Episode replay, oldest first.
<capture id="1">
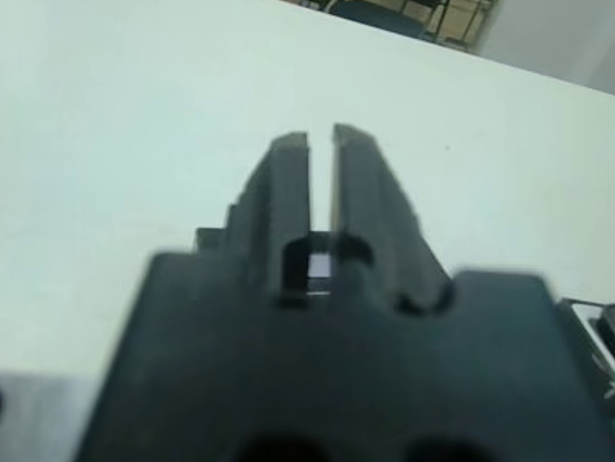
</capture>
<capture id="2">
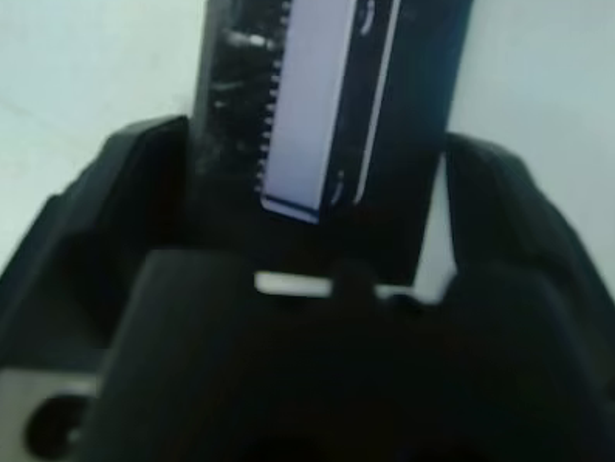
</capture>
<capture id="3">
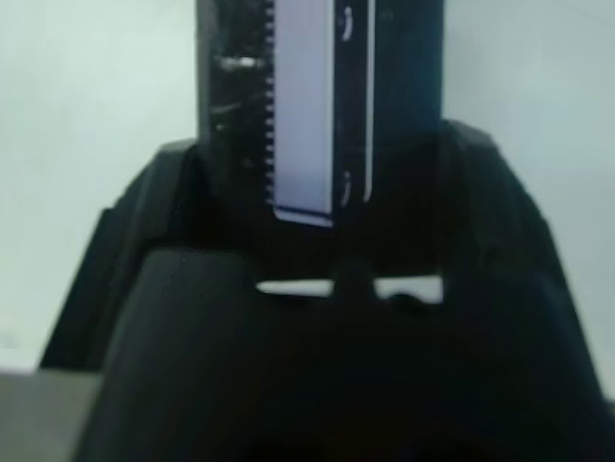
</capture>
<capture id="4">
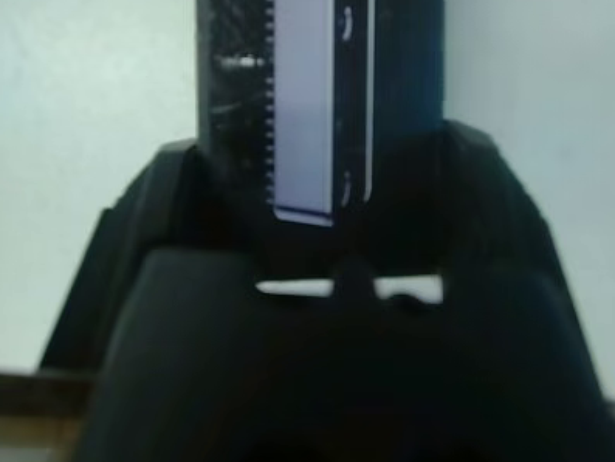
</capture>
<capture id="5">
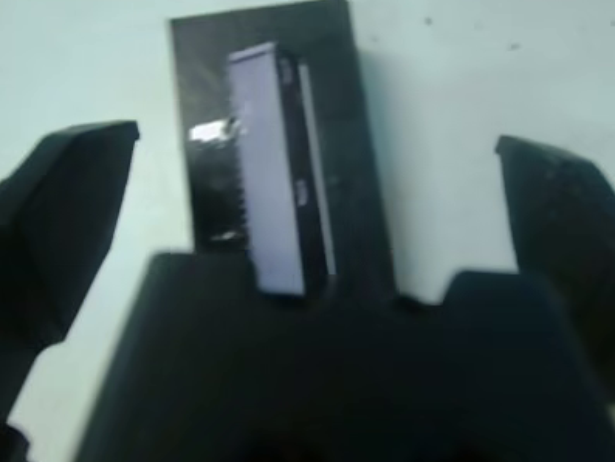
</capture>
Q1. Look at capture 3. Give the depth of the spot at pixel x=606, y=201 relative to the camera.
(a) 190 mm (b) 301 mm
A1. a

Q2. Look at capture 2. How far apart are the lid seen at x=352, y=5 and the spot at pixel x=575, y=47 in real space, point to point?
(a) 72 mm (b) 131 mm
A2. a

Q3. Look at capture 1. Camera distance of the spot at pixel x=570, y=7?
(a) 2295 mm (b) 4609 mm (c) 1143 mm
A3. a

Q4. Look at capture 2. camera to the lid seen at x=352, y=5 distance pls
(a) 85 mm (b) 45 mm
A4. a

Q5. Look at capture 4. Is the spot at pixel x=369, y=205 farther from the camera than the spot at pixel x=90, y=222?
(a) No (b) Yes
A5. a

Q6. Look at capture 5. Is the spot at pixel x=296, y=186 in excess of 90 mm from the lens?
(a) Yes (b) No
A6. a

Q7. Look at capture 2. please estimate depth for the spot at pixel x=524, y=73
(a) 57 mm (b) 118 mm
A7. b

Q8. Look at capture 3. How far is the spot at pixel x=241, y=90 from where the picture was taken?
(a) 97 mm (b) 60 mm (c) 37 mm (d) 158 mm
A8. a

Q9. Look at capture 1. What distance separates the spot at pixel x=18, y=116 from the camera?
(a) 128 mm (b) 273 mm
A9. b

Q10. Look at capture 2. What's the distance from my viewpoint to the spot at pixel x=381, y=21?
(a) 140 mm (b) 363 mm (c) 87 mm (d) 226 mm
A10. c

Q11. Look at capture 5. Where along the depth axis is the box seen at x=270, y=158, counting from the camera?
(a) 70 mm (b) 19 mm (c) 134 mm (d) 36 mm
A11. c

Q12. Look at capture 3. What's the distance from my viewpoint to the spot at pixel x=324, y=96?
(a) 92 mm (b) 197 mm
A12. a

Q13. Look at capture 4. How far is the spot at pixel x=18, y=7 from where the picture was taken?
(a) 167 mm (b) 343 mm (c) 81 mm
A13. a

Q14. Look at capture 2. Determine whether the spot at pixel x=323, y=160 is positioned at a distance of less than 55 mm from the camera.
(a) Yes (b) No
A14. b

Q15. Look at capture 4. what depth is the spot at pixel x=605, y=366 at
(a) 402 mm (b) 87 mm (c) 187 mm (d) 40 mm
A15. c

